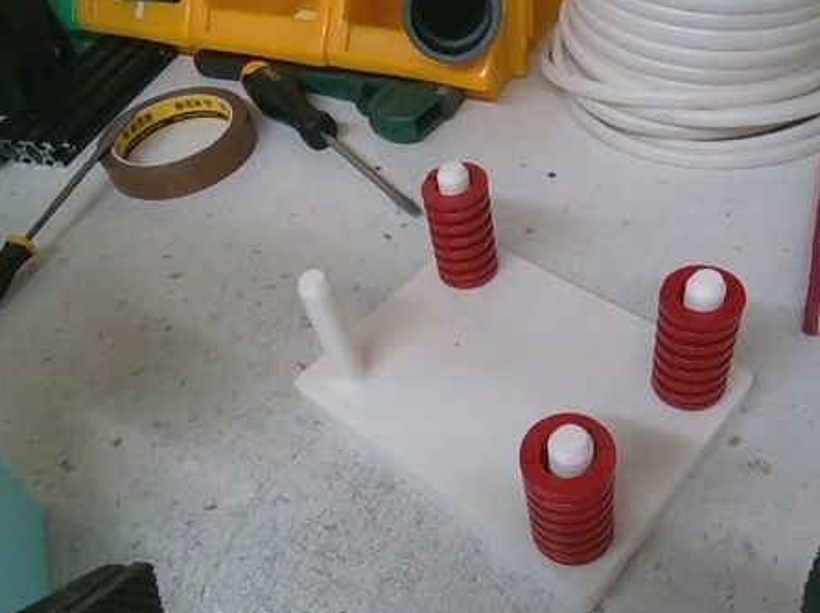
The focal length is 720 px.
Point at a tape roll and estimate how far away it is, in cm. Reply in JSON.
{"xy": [207, 166], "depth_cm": 43.9}
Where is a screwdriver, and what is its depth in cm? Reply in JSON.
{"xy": [273, 89], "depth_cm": 46.2}
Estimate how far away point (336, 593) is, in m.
0.267
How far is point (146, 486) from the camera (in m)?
0.307
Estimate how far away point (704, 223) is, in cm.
37.2
